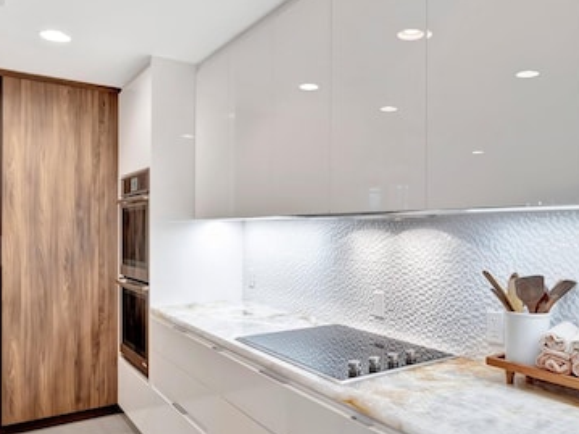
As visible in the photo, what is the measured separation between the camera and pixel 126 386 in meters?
3.50

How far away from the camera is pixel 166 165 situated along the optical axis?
3121mm

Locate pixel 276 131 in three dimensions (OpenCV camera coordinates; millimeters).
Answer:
(-49, -389, 2258)

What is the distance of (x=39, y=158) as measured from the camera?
3.56 m

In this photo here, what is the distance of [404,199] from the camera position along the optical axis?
1.54 metres

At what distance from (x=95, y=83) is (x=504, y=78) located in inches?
124

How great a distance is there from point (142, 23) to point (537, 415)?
2478 mm

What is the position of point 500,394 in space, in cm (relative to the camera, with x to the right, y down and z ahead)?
(61, 51, 131)

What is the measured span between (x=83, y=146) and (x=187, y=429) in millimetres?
2211

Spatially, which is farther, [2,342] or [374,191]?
[2,342]

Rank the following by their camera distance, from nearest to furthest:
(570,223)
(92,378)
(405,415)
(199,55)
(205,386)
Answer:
(405,415)
(570,223)
(205,386)
(199,55)
(92,378)

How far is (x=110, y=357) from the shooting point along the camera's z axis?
3722 mm

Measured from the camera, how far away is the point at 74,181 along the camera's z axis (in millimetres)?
3653

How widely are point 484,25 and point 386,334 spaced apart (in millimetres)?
1337

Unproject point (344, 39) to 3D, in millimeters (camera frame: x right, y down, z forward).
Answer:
(212, -661, 1822)

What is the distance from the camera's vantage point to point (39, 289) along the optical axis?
3.54 m

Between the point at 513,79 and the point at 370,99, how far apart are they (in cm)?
57

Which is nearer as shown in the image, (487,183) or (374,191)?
(487,183)

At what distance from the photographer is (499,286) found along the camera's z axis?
1.47 m

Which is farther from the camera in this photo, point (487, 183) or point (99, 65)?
point (99, 65)

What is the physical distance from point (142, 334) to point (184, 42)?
178cm

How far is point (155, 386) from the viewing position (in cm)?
294

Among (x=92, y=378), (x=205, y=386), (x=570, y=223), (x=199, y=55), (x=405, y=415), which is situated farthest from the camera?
(x=92, y=378)
